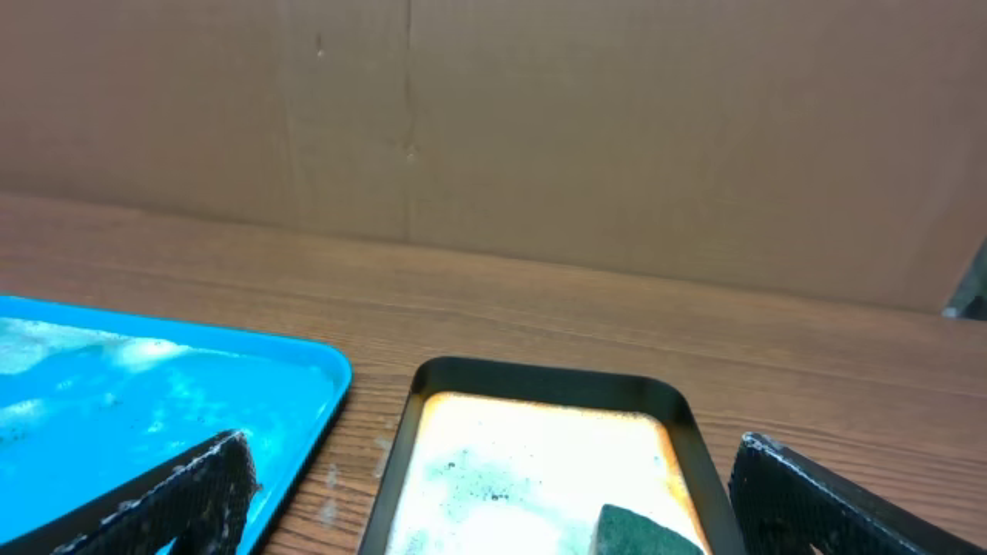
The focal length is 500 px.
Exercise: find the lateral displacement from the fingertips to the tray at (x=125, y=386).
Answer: About 10.4 in left.
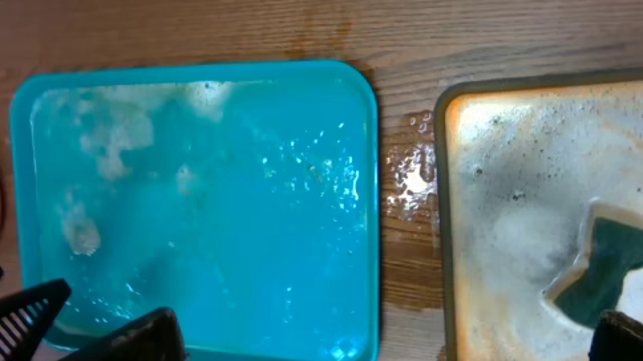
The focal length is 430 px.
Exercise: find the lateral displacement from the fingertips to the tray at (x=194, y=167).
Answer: About 7.6 in left.
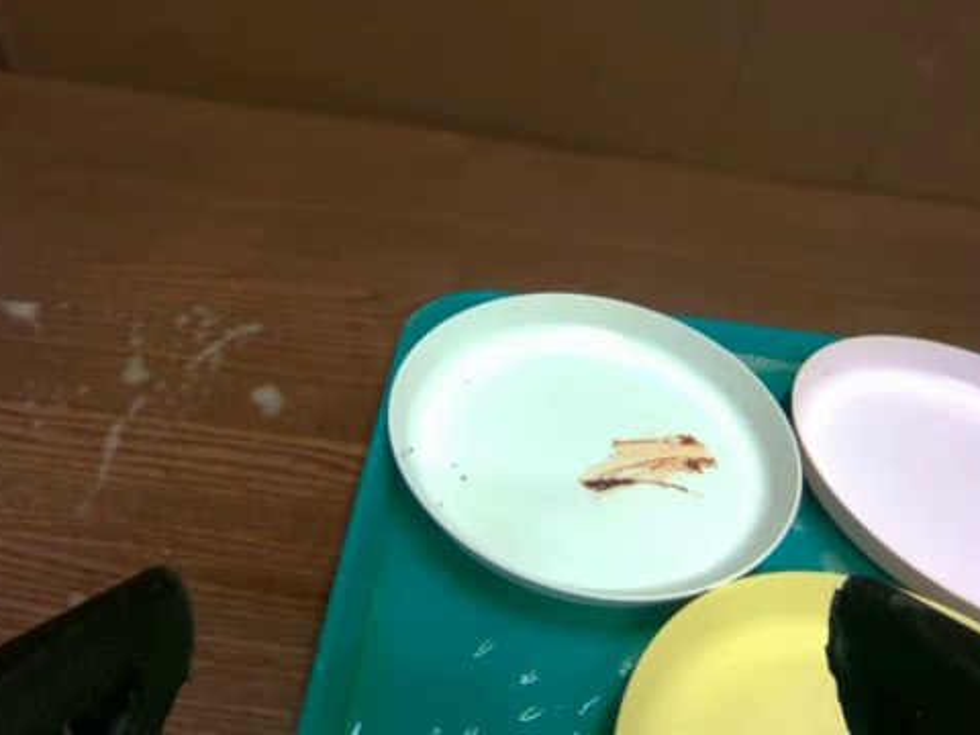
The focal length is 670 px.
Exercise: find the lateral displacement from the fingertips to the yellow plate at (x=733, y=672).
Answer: About 3.1 in right.
